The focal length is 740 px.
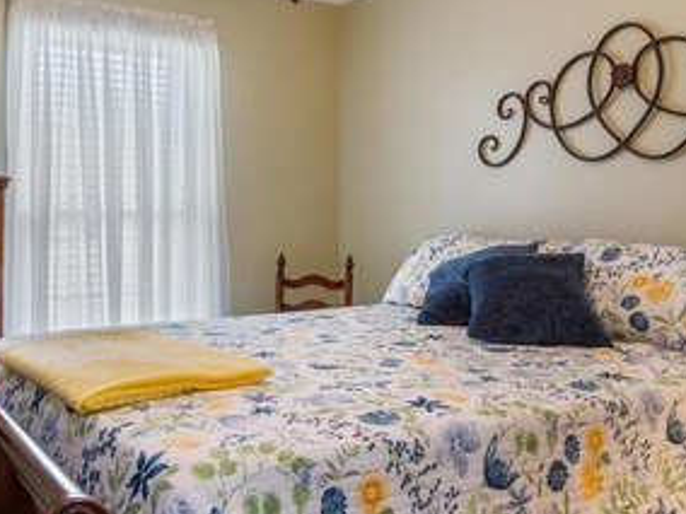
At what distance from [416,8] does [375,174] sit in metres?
0.96

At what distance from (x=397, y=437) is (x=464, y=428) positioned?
179 mm

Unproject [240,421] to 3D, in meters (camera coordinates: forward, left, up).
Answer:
(1.57, 0.22, -0.34)

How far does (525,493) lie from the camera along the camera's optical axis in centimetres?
170

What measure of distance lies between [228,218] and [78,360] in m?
2.34

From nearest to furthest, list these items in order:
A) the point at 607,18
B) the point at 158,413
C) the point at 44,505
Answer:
1. the point at 44,505
2. the point at 158,413
3. the point at 607,18

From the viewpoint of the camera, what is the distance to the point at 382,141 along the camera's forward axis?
14.2 feet

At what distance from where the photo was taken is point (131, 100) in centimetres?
376

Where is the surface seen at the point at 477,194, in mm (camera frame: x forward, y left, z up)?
(3747, -649, 318)

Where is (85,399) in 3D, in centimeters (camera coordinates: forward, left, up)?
(160, 57, -31)

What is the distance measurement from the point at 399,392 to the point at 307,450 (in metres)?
0.48

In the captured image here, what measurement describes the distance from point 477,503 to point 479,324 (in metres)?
1.04

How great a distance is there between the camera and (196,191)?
13.2ft

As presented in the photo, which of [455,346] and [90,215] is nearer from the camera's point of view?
[455,346]

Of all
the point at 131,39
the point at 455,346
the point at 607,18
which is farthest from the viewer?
the point at 131,39

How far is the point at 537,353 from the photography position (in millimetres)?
2367

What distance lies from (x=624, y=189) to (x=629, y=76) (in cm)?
45

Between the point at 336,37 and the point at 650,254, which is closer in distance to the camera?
the point at 650,254

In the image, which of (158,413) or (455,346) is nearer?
(158,413)

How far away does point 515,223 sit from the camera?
11.7 ft

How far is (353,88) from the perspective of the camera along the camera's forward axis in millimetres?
4519

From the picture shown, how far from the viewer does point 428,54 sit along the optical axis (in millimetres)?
3987

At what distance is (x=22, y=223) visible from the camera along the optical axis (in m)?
3.47
